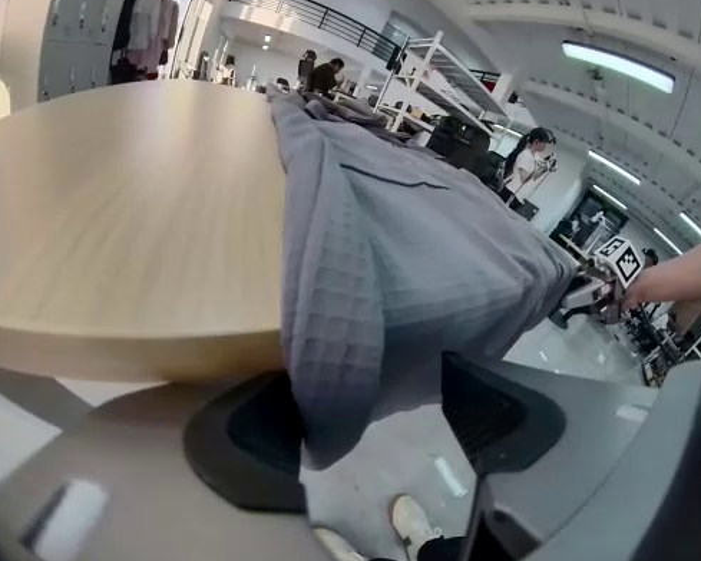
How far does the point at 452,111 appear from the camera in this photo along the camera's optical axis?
7.388ft

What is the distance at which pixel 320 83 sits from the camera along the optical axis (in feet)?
8.32

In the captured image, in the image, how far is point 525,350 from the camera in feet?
4.32

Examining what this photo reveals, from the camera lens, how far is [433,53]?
152.0 cm

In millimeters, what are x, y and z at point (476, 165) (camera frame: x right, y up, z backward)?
(1099, 990, -1535)

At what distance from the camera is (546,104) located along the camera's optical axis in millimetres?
2263

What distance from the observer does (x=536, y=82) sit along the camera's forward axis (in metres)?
1.97

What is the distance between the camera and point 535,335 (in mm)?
1504

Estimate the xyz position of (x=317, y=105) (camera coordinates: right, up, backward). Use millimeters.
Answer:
(-64, 298, -302)

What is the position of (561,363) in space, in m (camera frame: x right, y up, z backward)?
(1.772, -0.793, -1.342)

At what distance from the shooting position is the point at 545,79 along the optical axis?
177.9 centimetres

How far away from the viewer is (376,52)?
5.13 m
